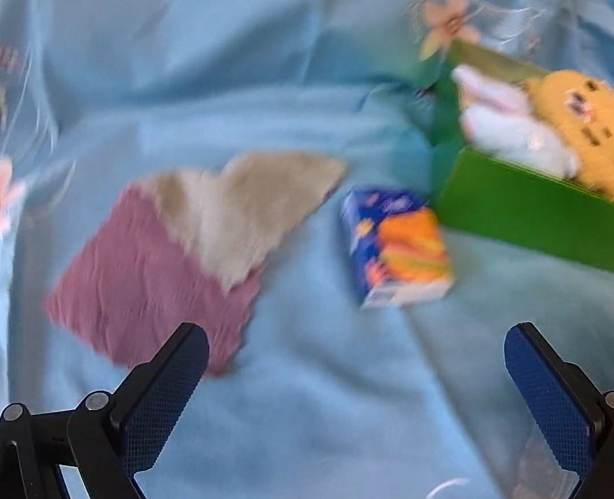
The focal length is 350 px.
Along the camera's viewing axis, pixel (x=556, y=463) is 144 mm out.
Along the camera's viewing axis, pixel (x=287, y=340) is 193 mm out.
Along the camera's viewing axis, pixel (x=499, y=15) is 285 mm out.
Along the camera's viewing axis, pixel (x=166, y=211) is 218 mm out.
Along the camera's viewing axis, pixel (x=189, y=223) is 219 mm out.
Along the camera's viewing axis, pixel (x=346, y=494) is 148 mm out.
